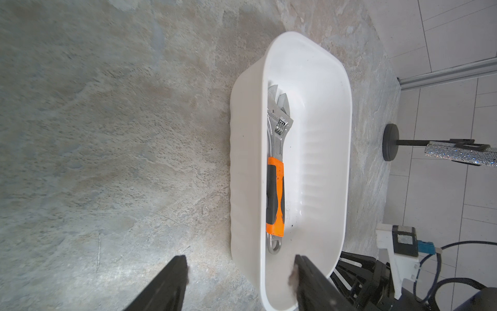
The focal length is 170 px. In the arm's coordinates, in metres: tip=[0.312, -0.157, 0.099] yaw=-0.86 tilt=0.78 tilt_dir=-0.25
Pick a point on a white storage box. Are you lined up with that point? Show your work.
White storage box: pixel (308, 73)
Where the gripper would land, going straight down: (184, 214)
Error right in the image ≈ 0.144 m
Error up in the image ≈ 0.144 m
Image right, in the arm's axes = (cos(yaw), sin(yaw)) = (cos(-0.86), sin(-0.86)) = (0.652, -0.758)
Image up, in the arm's axes = (-sin(yaw), cos(yaw)) = (0.758, 0.652)
Move = error right × image right + error up × image up = 0.144 × (0.652, -0.758) + 0.144 × (0.758, 0.652) = (0.203, -0.015) m
Target = tip + move = (0.312, -0.157) + (0.203, -0.015) = (0.515, -0.172) m
Length of the move = √(0.203² + (-0.015)²) = 0.204 m
Lined up (within 0.02 m)? 0.204 ≥ 0.02, so no
